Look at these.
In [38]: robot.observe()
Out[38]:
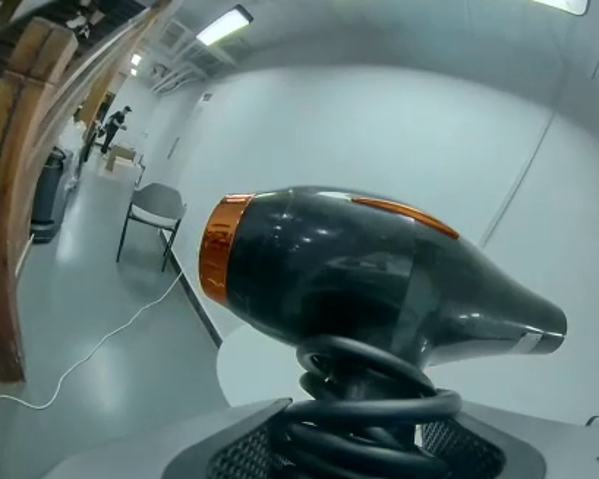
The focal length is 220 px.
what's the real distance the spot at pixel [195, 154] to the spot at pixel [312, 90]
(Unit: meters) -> About 1.73 meters.
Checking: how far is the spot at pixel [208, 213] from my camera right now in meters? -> About 2.03 meters.
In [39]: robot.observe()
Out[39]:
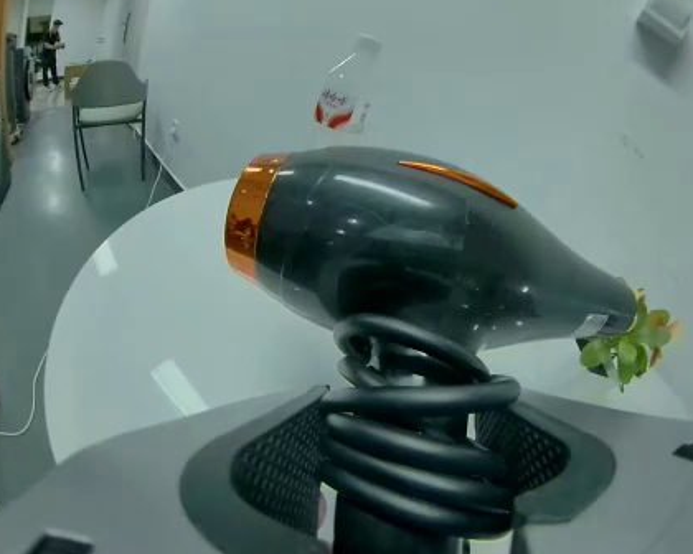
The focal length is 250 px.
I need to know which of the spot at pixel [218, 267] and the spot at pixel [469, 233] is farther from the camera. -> The spot at pixel [218, 267].
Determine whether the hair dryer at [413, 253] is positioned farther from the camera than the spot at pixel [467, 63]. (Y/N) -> N.
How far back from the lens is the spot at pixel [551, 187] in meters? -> About 0.35 meters.
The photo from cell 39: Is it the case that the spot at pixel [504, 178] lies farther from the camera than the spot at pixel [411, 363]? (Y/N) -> Y.
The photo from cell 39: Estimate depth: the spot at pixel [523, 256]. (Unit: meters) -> About 0.08 meters.
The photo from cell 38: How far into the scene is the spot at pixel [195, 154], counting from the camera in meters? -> About 2.72 meters.
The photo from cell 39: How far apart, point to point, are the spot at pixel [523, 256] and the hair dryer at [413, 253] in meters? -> About 0.05 meters.
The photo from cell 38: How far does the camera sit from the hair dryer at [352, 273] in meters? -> About 0.09 meters.
